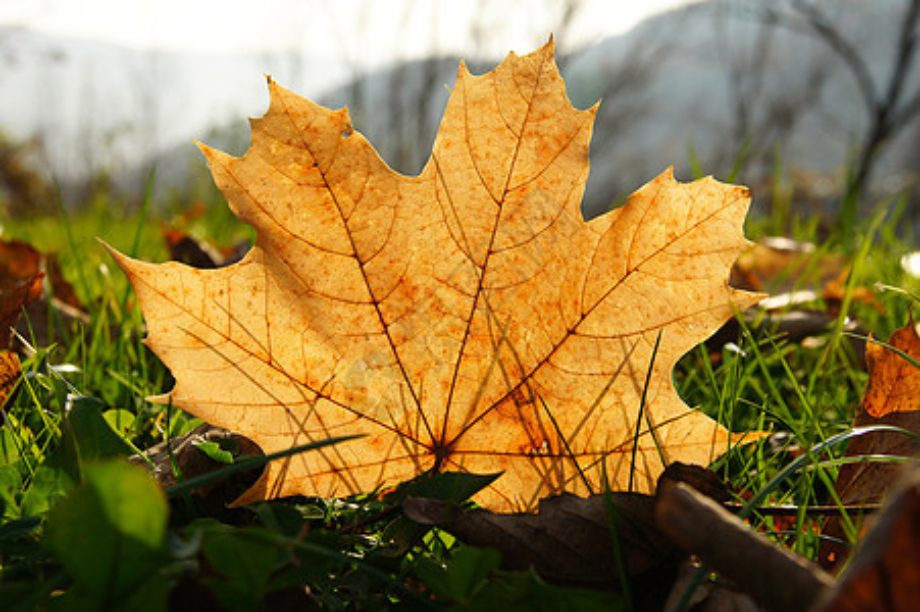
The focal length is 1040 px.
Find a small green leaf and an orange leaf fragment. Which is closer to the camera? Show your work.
Small green leaf: pixel (111, 531), depth ≈ 17.8 cm
Orange leaf fragment: pixel (447, 300), depth ≈ 25.8 cm
Compare the depths: 17.8 < 25.8
Answer: small green leaf
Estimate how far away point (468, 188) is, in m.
0.26
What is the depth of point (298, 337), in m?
0.25
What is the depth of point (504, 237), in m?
0.26
